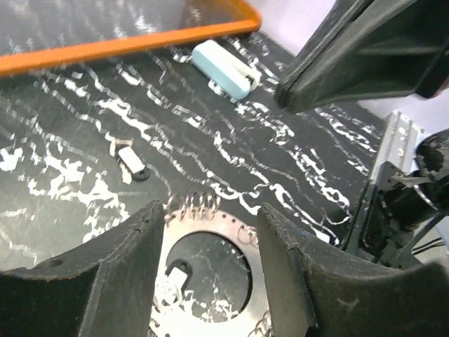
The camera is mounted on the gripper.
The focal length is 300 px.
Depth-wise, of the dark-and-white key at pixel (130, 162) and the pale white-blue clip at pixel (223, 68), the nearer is the dark-and-white key.
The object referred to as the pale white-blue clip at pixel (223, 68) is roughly 10.5 cm long.
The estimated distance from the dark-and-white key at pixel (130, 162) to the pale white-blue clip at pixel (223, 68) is 21.2 cm.
